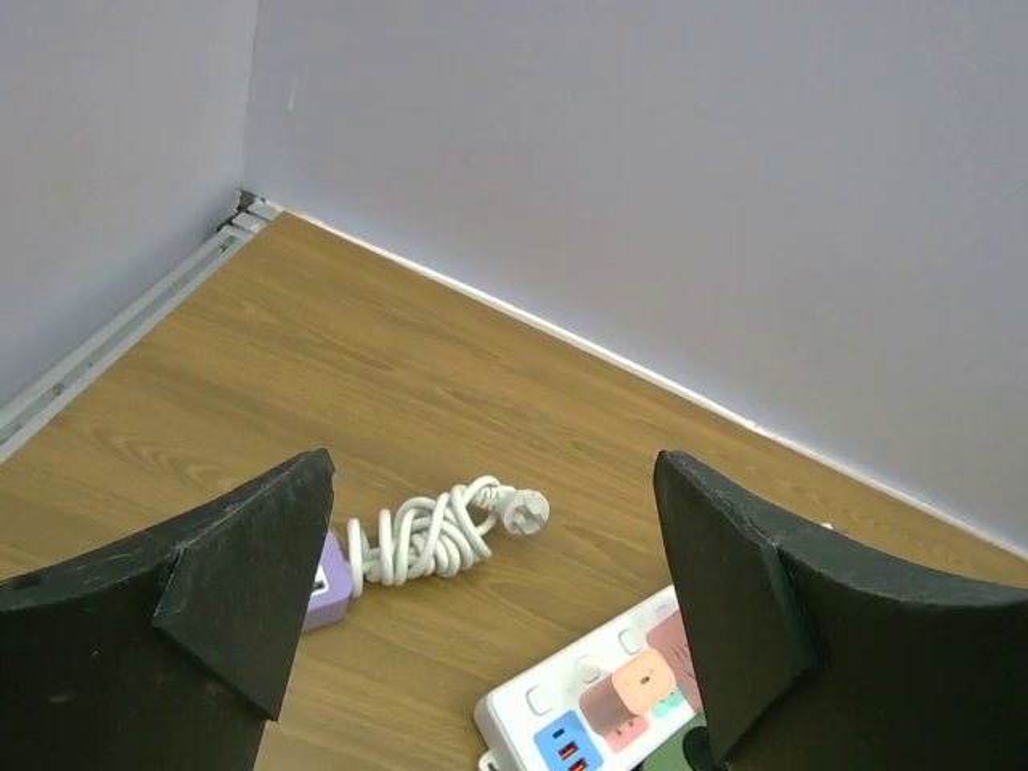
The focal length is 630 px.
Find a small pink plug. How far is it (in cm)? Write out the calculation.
Pixel: (643, 689)
Edge pixels: (586, 720), (668, 665)
Apparent size = sqrt((668 - 586)^2 + (720 - 665)^2) = 99 px
True size ≈ 5.9 cm
Distance from the camera = focal length * true size / apparent size = 630 * 5.9 / 99 = 37.5 cm
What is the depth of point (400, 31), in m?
0.534
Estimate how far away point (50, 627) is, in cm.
6.1
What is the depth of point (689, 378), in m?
0.707
